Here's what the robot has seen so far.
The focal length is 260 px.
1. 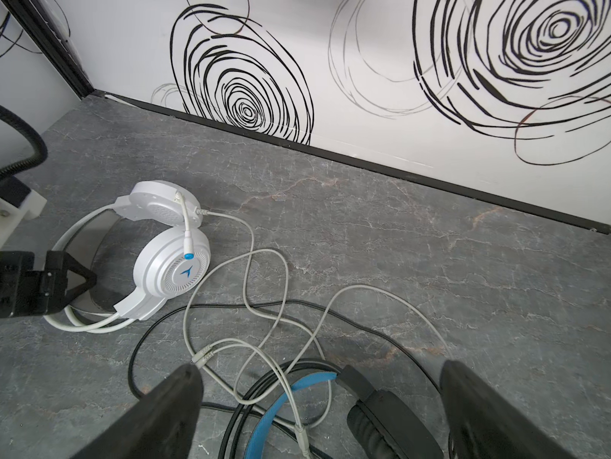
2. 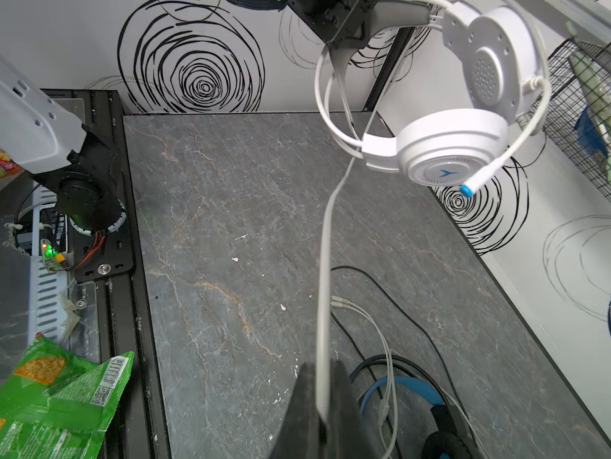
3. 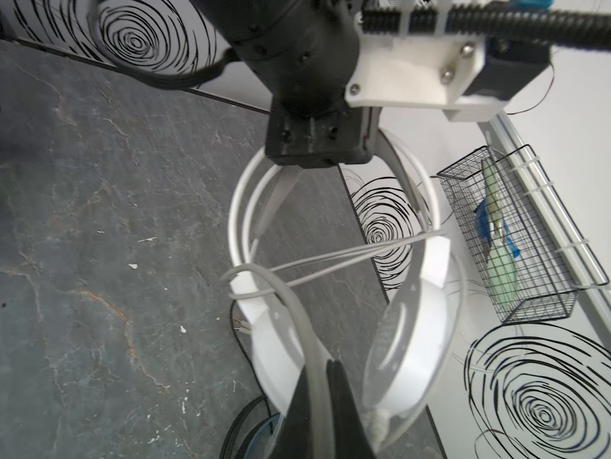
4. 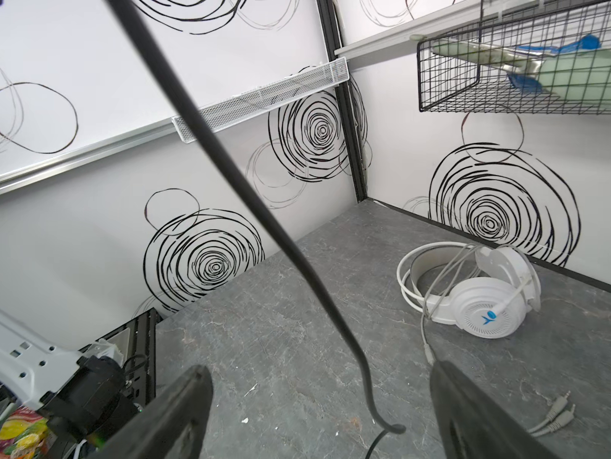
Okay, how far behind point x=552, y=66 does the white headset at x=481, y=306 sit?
11.4 cm
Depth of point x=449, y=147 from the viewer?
58.6 cm
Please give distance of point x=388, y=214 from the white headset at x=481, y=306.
42.7 cm
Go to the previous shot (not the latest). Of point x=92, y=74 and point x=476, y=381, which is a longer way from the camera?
Point x=476, y=381
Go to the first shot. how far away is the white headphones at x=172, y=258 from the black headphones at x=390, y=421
28.0 cm
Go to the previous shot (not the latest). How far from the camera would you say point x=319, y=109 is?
15.0 cm
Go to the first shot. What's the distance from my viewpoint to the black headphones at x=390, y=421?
23.4 cm
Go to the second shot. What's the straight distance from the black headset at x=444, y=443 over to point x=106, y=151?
58.8 cm
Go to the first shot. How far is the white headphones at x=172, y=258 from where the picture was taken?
31.0 cm
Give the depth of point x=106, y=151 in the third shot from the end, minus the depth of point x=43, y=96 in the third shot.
-7.1 cm
